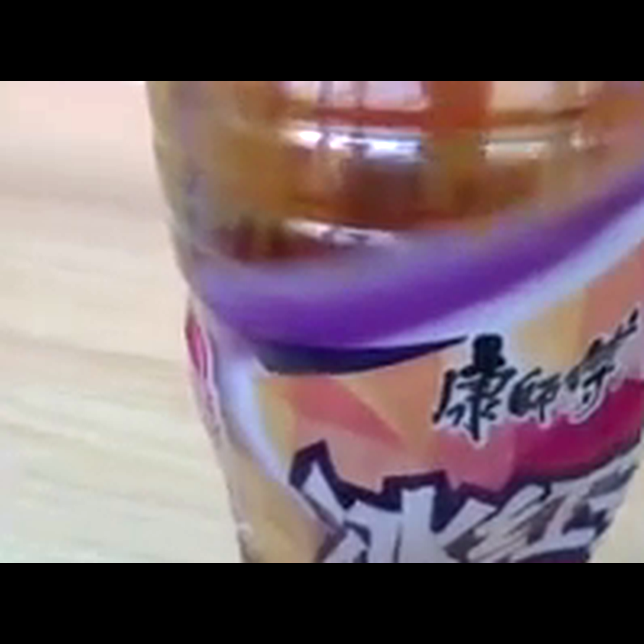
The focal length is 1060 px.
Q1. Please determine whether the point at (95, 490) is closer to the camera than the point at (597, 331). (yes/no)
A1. No.

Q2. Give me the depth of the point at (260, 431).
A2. 4.4 inches.

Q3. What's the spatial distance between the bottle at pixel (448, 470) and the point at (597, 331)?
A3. 0.8 inches.

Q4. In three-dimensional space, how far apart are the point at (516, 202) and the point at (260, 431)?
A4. 1.5 inches.

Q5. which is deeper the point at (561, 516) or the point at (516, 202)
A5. The point at (561, 516).

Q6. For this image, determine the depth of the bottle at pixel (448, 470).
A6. 4.3 inches.

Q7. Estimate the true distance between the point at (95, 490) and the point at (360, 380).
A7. 8.0 inches.

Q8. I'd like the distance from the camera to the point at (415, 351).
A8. 3.9 inches.

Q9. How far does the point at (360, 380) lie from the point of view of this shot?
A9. 4.0 inches.

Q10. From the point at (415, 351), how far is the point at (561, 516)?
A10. 1.3 inches.

